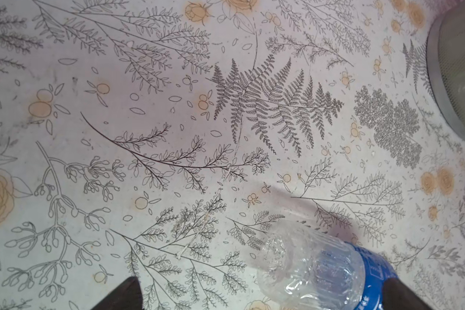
<question>How close are the fingertips to the bottle seen at (321, 278), distance-wise?</question>
<answer>4.6 inches</answer>
